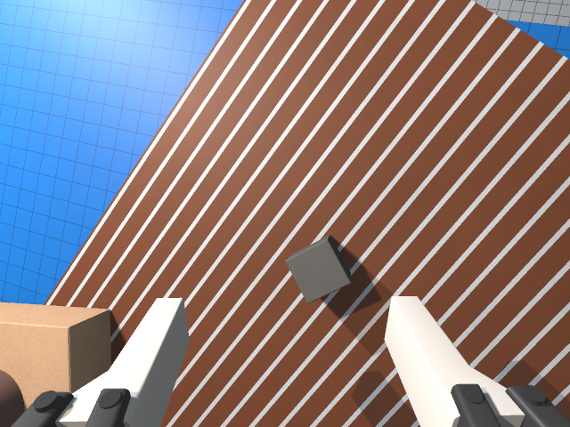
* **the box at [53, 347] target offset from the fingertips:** 16.0 cm left; 8.6 cm down; 7.3 cm forward.
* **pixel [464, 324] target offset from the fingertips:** 11.5 cm right; 5.9 cm down; 6.1 cm forward.
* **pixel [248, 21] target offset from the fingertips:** 2.5 cm left; 12.4 cm up; 16.4 cm forward.
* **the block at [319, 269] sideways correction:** 2.1 cm right.
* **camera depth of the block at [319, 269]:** 18.6 cm.
